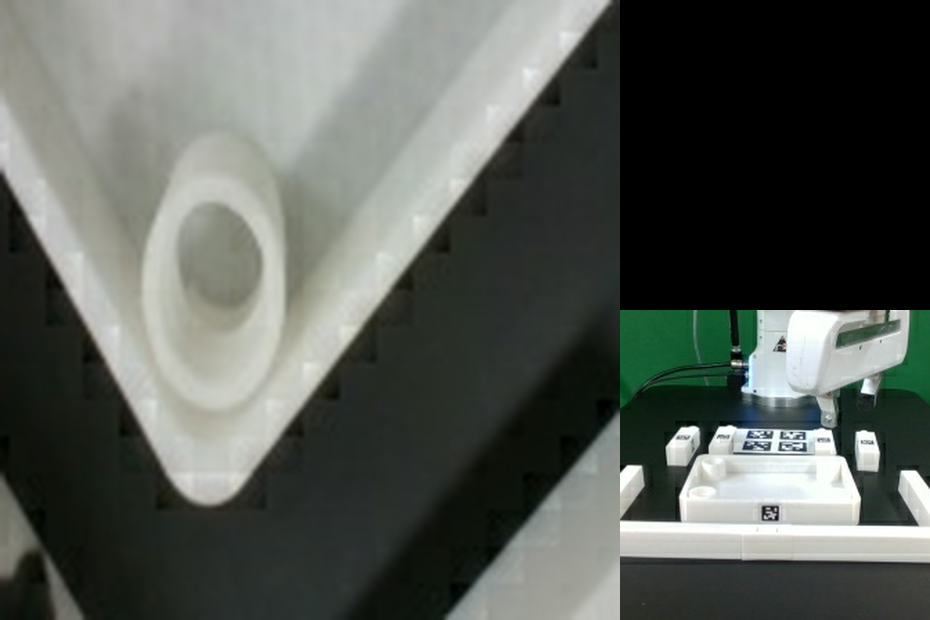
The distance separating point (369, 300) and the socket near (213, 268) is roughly 0.048m.
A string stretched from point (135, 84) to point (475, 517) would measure 0.117m.
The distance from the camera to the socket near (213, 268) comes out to 0.192m.
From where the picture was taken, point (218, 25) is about 0.180m away.
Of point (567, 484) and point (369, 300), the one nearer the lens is point (369, 300).
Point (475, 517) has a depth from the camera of 0.211m.
